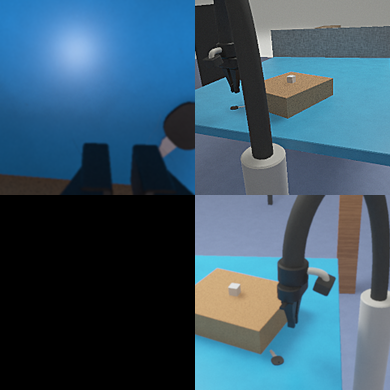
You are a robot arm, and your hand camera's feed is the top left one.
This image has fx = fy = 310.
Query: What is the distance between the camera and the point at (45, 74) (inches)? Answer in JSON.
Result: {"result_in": 6.6}
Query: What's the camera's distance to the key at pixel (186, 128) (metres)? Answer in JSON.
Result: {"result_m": 0.177}
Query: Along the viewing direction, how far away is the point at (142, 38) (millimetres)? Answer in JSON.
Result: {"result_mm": 162}
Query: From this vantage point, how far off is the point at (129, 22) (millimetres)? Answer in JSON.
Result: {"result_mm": 159}
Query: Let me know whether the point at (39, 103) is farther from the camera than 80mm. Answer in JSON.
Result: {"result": true}
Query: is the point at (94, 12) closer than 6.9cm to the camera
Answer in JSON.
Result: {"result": false}
